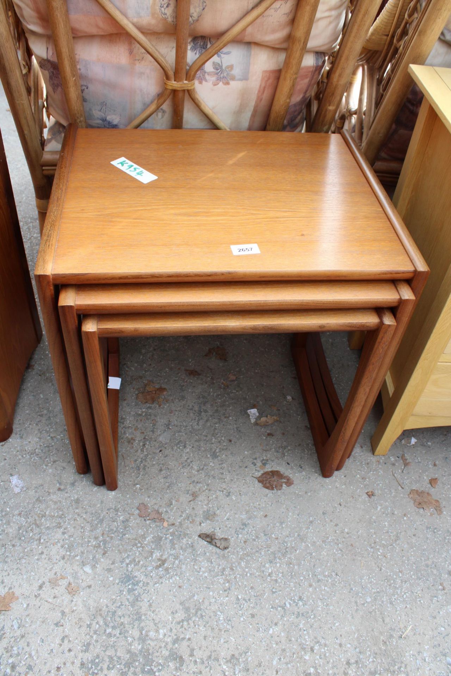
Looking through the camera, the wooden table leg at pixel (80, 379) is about 121.5 centimeters away.
